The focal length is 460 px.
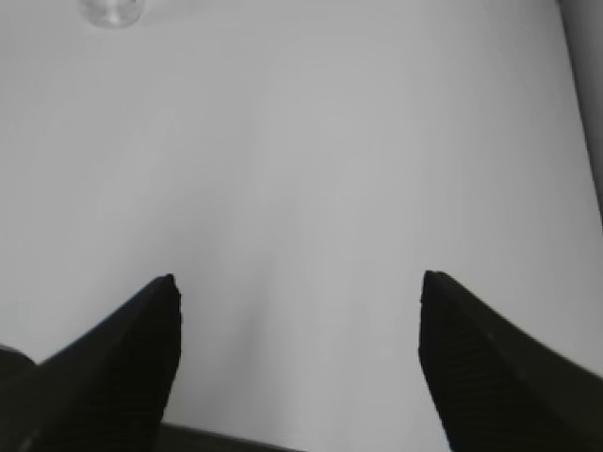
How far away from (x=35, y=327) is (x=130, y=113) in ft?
0.626

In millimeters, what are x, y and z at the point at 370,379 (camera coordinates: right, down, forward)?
(48, 121, 331)

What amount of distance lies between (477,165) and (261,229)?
0.227 meters

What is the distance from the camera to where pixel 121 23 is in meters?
0.454

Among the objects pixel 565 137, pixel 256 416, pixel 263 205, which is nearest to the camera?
pixel 256 416

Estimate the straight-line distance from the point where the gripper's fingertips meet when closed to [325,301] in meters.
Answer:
0.237

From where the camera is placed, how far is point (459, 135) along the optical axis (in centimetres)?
47.0

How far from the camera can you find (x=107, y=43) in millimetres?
438

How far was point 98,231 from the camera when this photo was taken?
34.6 cm

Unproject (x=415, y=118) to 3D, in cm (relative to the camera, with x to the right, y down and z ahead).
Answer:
(11.3, -9.2, 47.0)

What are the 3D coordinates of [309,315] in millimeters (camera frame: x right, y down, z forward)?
(4, 80, 345)

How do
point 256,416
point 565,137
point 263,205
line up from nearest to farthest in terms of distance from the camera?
point 256,416, point 263,205, point 565,137

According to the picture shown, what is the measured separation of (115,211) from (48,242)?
0.050 meters

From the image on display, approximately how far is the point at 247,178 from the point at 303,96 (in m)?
0.114

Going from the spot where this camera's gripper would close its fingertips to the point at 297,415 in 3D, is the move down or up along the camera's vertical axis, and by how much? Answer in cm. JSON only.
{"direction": "down", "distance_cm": 11.2}

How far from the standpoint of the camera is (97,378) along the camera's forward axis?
0.249ft

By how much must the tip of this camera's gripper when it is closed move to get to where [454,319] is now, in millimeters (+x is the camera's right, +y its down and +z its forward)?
(32, -3, -26)

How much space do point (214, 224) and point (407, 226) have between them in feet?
0.541

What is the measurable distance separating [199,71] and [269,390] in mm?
297

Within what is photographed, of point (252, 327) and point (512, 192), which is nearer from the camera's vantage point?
point (252, 327)

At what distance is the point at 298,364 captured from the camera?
32.5 cm

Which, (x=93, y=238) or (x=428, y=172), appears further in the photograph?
(x=428, y=172)

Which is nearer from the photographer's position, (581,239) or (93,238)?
(93,238)

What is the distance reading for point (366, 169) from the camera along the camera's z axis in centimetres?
42.5

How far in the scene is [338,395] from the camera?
320 millimetres

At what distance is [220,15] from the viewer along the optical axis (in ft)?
1.606

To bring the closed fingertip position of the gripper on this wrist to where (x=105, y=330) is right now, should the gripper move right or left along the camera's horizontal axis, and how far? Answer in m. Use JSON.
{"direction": "left", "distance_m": 0.037}
